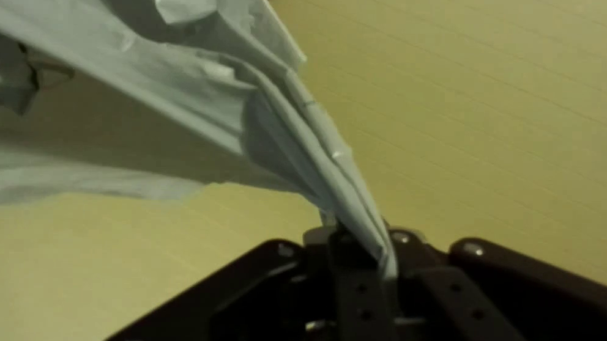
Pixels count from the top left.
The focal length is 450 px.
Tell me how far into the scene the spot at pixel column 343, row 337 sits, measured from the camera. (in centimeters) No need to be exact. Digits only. 8
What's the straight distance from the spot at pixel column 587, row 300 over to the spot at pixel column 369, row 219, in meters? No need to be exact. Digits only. 0.05
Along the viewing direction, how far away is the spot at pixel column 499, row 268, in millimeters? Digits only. 116
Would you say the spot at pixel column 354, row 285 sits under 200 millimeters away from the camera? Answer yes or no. yes
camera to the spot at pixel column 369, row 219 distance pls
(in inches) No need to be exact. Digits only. 5
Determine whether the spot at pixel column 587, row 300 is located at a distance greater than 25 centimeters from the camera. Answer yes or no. no
